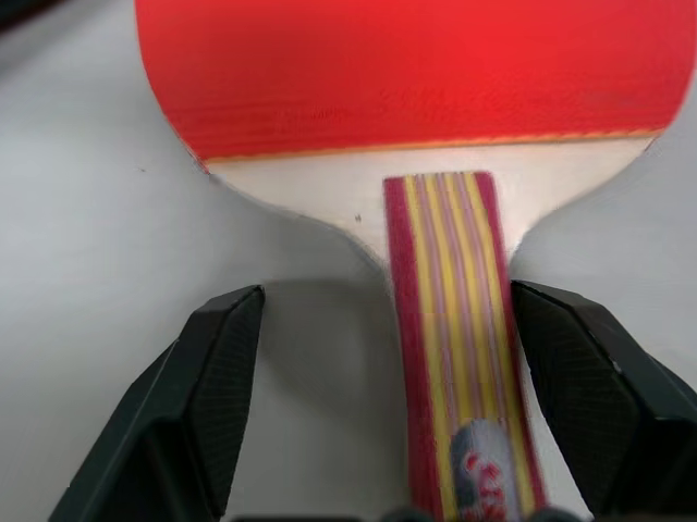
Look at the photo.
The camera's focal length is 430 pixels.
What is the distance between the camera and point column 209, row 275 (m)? 0.108 m
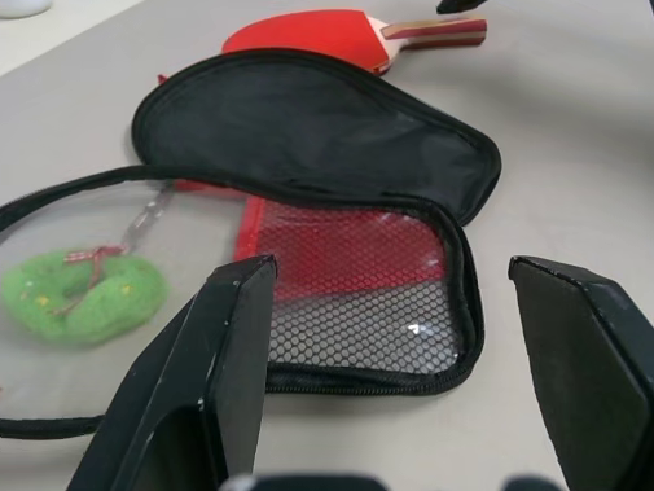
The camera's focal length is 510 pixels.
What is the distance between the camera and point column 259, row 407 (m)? 0.084 m
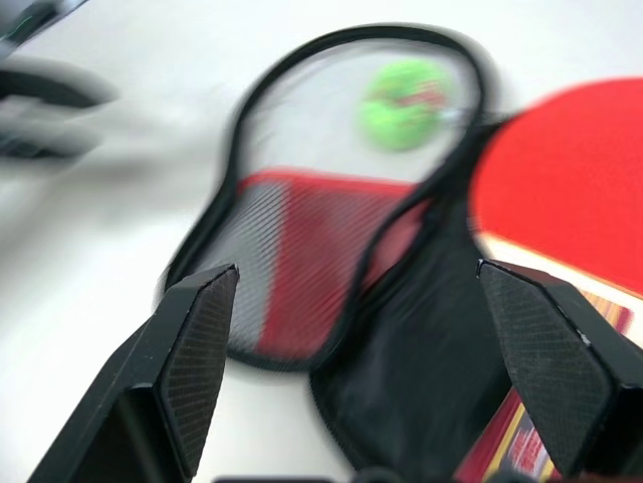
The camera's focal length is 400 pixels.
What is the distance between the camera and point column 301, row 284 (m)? 0.214 m
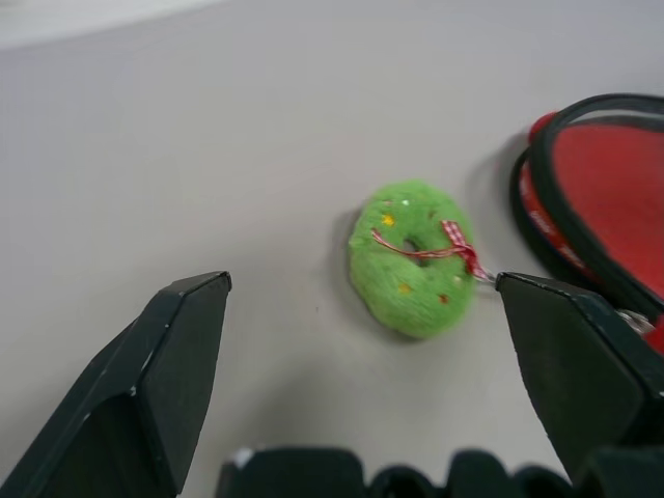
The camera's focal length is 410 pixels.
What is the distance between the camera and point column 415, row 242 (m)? 0.186 m
